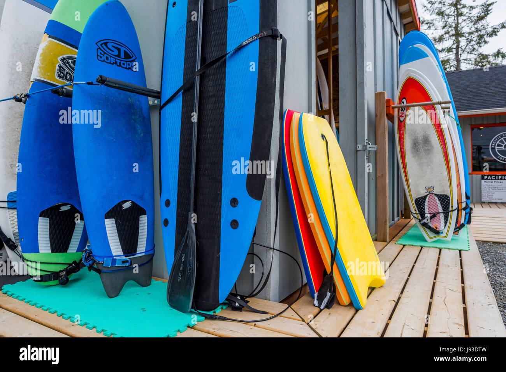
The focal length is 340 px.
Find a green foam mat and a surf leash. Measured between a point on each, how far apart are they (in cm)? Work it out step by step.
Green foam mat: at (438, 243), depth: about 296.7 cm
Surf leash: at (329, 279), depth: about 162.6 cm
Offset in the image plane: about 124.8 cm
Depth offset = 296.7 - 162.6 = 134.1 cm
Straight-line distance = sqrt(offset in the image plane^2 + depth offset^2) = sqrt(124.8^2 + 134.1^2) = 183.2 cm
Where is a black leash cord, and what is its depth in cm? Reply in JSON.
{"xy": [269, 318], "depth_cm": 148.7}
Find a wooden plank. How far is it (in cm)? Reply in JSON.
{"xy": [381, 168], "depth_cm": 319.9}
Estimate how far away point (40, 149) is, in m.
1.953
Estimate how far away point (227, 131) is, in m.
1.591
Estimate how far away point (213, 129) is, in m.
1.628
